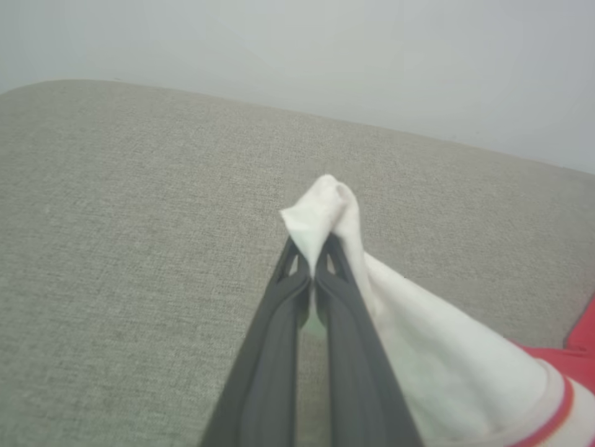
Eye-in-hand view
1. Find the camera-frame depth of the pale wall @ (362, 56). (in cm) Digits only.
48.8
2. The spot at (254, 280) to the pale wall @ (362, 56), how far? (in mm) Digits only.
457
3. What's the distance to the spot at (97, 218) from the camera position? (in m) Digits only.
0.207
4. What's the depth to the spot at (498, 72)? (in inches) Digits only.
18.7
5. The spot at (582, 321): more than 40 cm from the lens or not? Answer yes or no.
no
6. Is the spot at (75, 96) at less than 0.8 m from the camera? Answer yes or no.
yes
